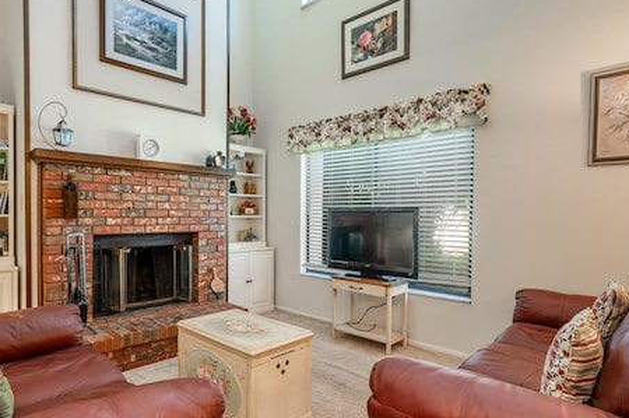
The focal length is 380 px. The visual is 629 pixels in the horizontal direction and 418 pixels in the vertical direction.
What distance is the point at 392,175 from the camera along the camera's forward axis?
150 inches

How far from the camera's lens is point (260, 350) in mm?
1806

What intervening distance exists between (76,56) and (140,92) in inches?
22.8

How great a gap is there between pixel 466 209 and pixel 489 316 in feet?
2.88

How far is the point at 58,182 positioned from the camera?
8.94 ft

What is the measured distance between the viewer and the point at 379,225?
3.56m

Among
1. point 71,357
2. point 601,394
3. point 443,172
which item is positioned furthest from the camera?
point 443,172

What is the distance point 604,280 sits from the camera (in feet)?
9.12

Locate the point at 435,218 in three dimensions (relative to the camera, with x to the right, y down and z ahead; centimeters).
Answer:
(104, 9, 355)

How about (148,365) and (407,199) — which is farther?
(407,199)

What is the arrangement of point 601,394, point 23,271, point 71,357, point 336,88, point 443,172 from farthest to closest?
point 336,88
point 443,172
point 23,271
point 71,357
point 601,394

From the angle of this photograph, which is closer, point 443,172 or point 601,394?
point 601,394

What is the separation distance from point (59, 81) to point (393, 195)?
3.04 m

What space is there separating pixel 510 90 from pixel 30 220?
3.77 metres

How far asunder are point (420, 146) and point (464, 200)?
2.06ft

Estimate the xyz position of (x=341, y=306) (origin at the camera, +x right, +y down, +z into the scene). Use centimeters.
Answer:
(26, 102, 401)

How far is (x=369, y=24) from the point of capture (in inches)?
153

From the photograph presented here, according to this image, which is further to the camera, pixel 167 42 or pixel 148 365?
pixel 167 42

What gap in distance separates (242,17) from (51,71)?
2790 mm

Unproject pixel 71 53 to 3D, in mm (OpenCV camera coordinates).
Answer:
(-1971, -1257, 2940)

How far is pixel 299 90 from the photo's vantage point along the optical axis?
446 cm

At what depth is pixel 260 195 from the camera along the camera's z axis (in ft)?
15.4

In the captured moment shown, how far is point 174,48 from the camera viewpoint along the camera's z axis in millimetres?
3633
